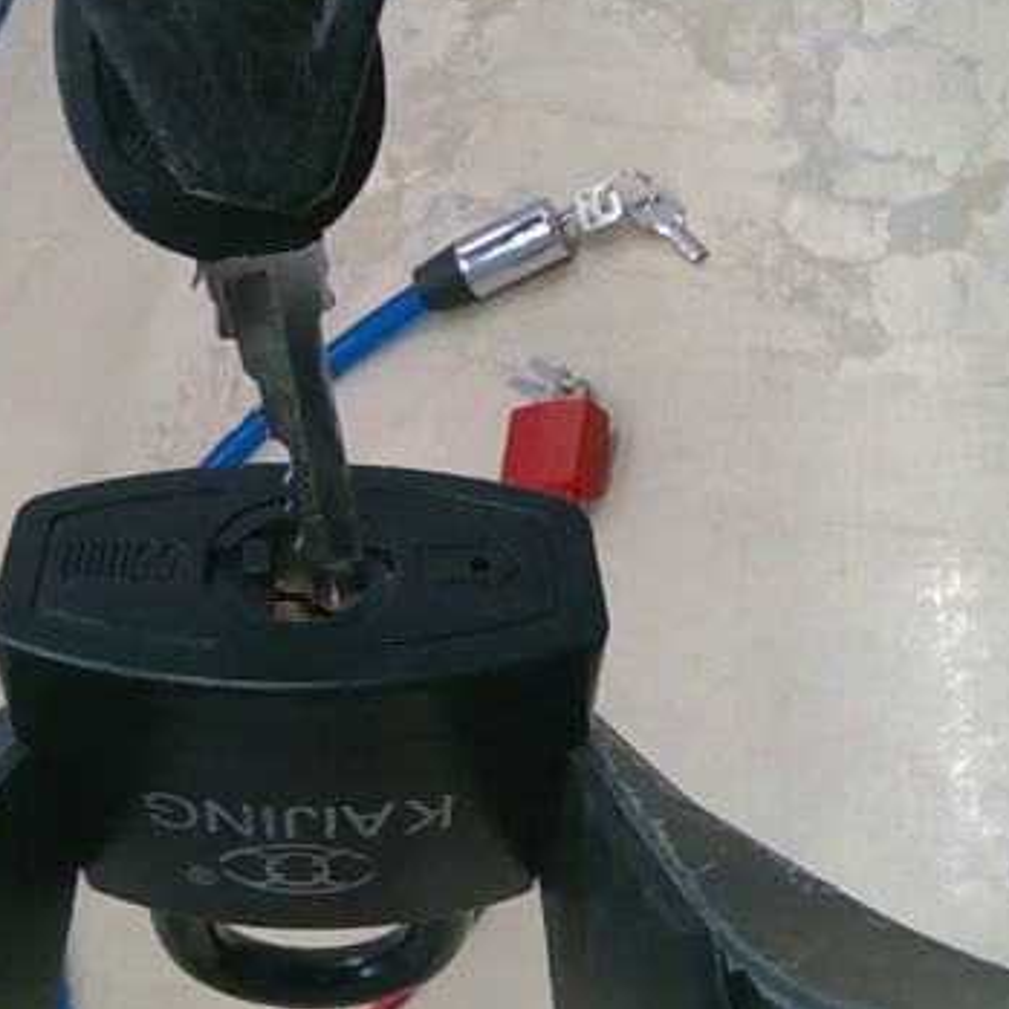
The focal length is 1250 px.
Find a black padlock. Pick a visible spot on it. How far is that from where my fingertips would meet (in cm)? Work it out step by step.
Where the fingertips would meet: pixel (310, 730), depth ≈ 14.8 cm
Black padlock: pixel (302, 753), depth ≈ 11.1 cm
Forward = object depth - fingertip depth = 11.1 - 14.8 = -3.7 cm
Right of the fingertips ≈ 0.1 cm
Down from the fingertips ≈ -0.4 cm
Distance = √(forward² + right² + down²) = √((-3.7)² + 0.1² + (-0.4)²) = 3.7 cm
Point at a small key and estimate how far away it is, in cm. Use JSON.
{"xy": [660, 212], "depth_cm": 46.8}
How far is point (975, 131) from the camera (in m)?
0.415
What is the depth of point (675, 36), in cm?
51.4
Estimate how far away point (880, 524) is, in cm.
36.7
